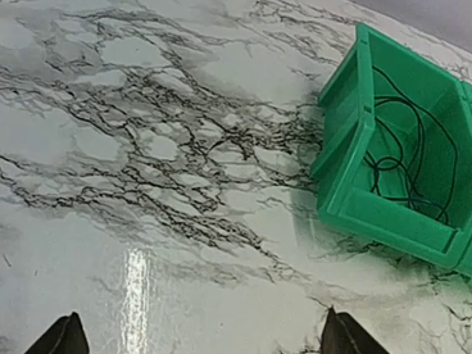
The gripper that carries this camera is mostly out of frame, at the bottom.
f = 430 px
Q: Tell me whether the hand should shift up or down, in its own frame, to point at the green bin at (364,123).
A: down
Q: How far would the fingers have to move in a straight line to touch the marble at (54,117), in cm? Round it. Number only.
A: 22
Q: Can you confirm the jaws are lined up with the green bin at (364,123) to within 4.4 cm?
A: no
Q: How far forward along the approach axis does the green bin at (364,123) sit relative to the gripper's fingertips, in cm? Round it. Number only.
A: 17
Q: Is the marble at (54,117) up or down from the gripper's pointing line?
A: down
